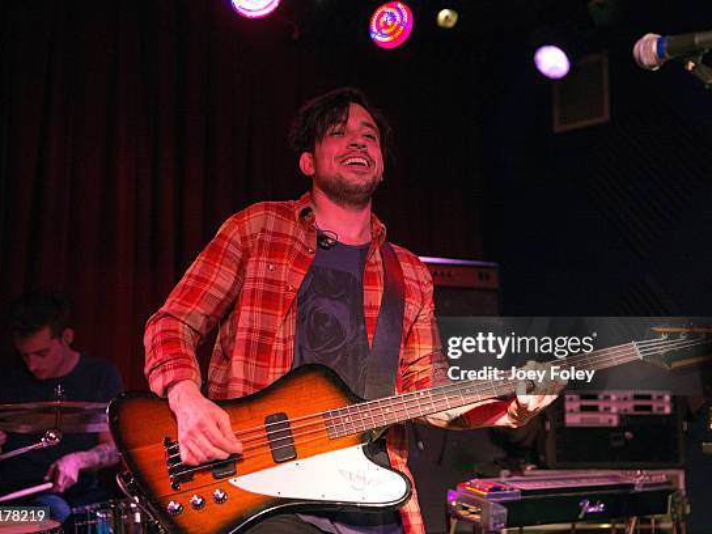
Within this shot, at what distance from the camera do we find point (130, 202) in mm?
4941

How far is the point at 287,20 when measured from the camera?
17.0 ft

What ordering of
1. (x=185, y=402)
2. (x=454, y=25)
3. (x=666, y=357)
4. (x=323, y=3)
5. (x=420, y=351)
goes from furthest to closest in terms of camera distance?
1. (x=454, y=25)
2. (x=323, y=3)
3. (x=666, y=357)
4. (x=420, y=351)
5. (x=185, y=402)

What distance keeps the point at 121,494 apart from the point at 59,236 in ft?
5.19

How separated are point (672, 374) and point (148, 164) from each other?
10.9 feet

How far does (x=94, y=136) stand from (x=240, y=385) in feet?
10.3

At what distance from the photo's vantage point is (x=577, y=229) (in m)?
5.86

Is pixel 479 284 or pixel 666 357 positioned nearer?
pixel 666 357

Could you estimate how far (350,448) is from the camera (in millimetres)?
2113

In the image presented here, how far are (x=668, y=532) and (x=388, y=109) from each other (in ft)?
11.7

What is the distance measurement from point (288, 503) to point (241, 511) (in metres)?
0.12

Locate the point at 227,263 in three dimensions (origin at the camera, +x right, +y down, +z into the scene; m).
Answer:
(-0.38, -0.01, 2.33)

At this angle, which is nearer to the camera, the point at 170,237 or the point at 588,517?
the point at 588,517

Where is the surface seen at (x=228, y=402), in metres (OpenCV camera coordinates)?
(-0.34, 0.36, 2.12)

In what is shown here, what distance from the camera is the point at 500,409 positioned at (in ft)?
7.44

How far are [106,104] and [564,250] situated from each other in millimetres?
3398

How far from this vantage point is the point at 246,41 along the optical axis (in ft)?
17.9

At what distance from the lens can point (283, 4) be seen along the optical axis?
5.24 meters

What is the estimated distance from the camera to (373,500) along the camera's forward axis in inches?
79.7

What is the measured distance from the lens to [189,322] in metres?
2.23

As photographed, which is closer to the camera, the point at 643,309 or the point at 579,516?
the point at 579,516

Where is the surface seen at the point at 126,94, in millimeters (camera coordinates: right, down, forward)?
(-1451, -1088, 4996)

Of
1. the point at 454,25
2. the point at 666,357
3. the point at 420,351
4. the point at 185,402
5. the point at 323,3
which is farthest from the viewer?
the point at 454,25
